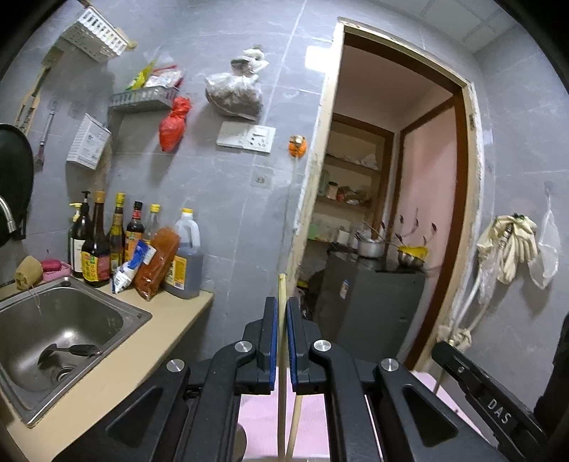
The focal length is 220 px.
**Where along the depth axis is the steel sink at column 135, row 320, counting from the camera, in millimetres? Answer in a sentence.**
It's 391 millimetres away.

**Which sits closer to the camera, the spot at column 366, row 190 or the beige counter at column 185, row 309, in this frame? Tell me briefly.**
the beige counter at column 185, row 309

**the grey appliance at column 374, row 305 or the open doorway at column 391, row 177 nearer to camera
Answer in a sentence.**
That's the grey appliance.

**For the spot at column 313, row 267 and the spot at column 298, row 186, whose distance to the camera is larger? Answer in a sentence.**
The spot at column 313, row 267 is further away.

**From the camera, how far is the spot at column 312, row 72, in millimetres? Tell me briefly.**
Roughly 573 millimetres from the viewpoint.

